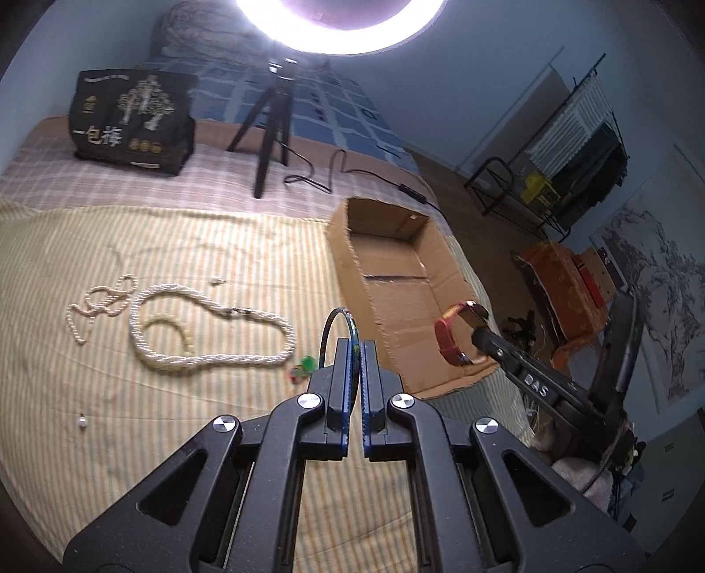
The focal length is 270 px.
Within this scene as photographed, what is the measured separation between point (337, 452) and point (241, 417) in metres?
0.18

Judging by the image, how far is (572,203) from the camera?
5.935ft

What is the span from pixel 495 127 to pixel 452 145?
15.96 inches

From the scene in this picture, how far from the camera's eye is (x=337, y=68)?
48.24 inches

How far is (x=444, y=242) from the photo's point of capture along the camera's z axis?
15.82 inches

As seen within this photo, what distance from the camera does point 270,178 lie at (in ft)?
1.32

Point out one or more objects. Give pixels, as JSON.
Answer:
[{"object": "twisted pearl necklace", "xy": [211, 331]}, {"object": "bed", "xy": [131, 440]}, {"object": "thinner bead strand", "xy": [102, 303]}, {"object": "thin dark bangle", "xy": [328, 326]}]

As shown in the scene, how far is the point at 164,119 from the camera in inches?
9.67

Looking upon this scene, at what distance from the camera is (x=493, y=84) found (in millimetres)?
1366

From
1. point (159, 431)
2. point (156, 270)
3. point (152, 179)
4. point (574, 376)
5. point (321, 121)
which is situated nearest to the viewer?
point (159, 431)

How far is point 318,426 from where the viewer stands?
69mm

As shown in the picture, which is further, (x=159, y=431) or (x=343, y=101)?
(x=343, y=101)

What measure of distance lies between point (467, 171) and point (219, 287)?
2.31m

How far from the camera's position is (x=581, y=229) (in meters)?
2.30

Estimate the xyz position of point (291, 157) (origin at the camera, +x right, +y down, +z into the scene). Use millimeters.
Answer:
(-116, -225, 462)

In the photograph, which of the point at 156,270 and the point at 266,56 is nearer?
the point at 156,270

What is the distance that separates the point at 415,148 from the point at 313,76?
114.9cm

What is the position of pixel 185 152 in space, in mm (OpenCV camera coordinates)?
(-248, -186, 313)
